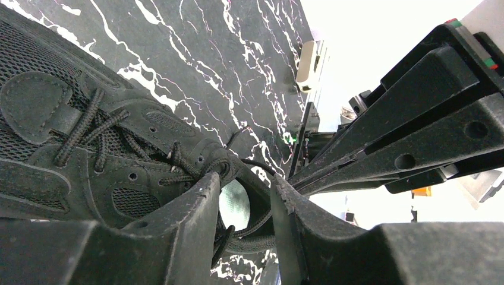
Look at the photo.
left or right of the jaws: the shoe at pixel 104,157 Left, judging by the image.
